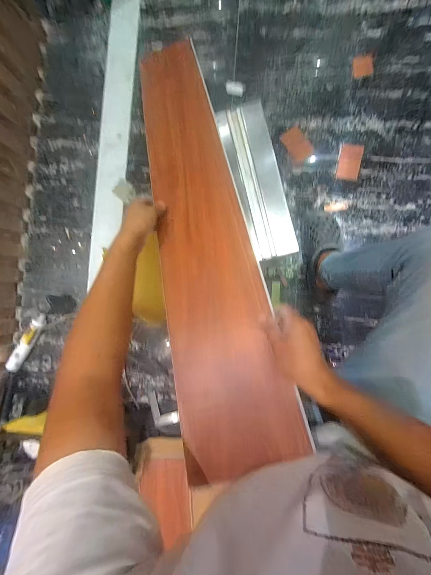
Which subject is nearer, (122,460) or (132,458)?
(122,460)

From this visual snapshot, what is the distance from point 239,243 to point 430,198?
0.723 meters

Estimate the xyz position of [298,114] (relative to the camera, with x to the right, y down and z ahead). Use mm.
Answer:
(285, -590, 826)

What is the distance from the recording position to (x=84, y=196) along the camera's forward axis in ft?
2.916

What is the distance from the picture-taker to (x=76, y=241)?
88.7 cm

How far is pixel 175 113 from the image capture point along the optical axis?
0.633 metres

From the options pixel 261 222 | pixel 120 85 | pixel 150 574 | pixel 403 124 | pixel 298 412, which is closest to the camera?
pixel 150 574

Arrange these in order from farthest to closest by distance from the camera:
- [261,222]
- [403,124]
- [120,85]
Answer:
[120,85]
[403,124]
[261,222]

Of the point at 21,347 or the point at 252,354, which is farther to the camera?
the point at 21,347

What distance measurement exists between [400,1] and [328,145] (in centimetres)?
49.2

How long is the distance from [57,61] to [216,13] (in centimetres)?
61.1

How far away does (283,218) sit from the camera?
579 millimetres

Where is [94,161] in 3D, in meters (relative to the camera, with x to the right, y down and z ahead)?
(-0.451, -0.468, 0.899)

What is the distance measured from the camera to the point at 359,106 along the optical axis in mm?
799

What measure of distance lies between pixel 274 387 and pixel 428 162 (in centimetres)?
89.6

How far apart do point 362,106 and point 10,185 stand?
123.5 centimetres

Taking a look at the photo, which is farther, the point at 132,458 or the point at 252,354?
the point at 132,458

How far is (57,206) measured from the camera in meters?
0.902

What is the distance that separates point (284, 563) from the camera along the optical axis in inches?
7.41

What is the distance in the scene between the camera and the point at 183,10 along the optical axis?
2.855 ft

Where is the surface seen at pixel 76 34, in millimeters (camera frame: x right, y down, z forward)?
(-517, -939, 897)

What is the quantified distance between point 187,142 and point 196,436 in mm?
623

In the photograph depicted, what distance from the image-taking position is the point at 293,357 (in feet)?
1.100
